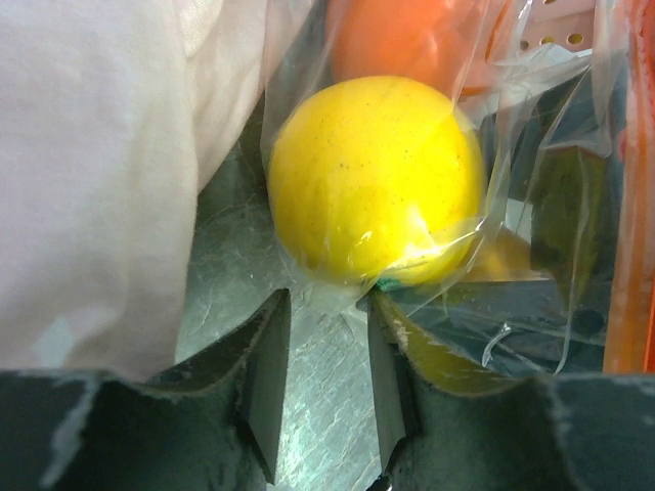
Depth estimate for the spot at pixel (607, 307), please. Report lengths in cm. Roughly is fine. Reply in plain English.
The camera is separated from the spot at pixel (607, 307) by 12 centimeters.
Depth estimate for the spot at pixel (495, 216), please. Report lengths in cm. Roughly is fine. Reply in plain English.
The camera is separated from the spot at pixel (495, 216) by 15 centimeters.
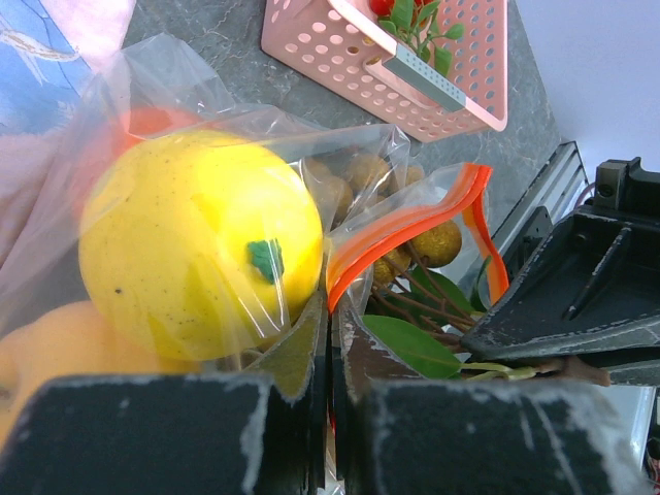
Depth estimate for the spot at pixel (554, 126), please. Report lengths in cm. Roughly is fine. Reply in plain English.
The camera is separated from the spot at pixel (554, 126) by 65 centimeters.
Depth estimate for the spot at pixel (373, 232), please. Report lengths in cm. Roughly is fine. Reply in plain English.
The camera is separated from the spot at pixel (373, 232) by 14 centimeters.
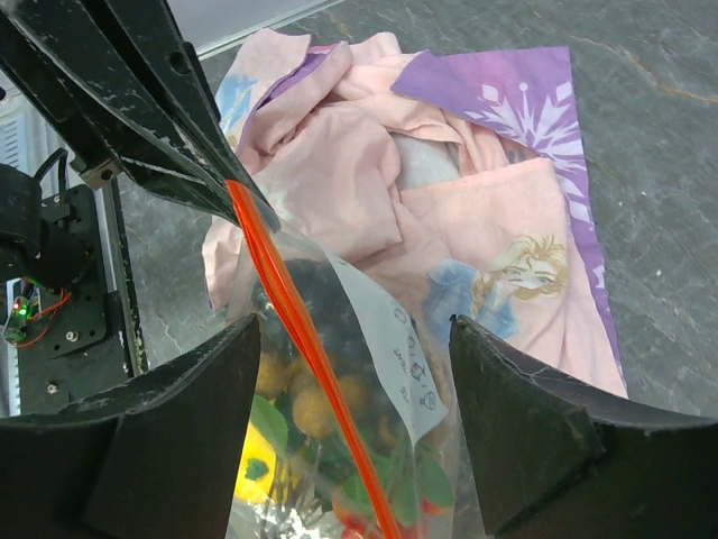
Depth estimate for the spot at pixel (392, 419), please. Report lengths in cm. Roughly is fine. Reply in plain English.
The camera is separated from the spot at pixel (392, 419) by 23 centimeters.
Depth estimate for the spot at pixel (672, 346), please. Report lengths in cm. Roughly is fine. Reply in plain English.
The camera is separated from the spot at pixel (672, 346) by 36 centimeters.
